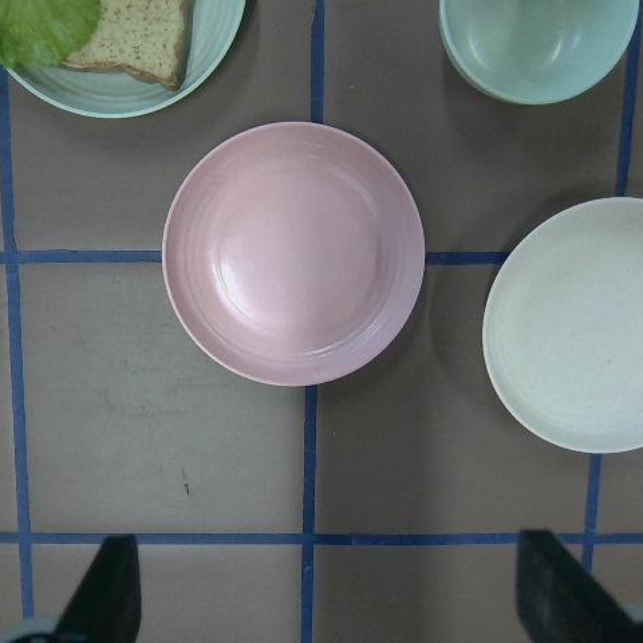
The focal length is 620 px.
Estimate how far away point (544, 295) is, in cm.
49.6
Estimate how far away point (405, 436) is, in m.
0.52
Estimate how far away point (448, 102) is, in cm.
48.2
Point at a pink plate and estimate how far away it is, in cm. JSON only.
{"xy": [294, 241], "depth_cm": 49.8}
